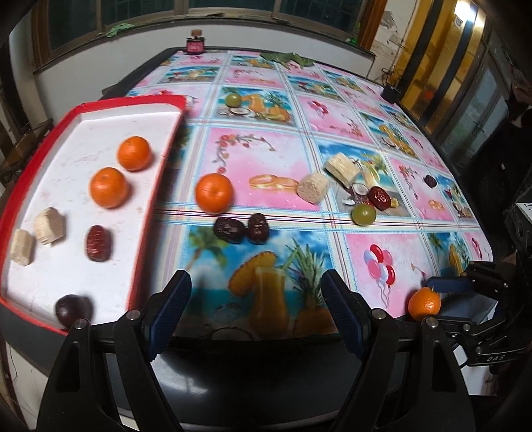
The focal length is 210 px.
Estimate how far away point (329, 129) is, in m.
0.295
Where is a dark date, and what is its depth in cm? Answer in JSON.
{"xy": [257, 224], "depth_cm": 16.5}
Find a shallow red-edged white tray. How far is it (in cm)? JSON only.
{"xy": [133, 116], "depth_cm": 23.8}
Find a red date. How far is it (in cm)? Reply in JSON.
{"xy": [98, 237], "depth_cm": 12.3}
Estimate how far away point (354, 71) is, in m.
1.134
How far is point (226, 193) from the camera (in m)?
0.166
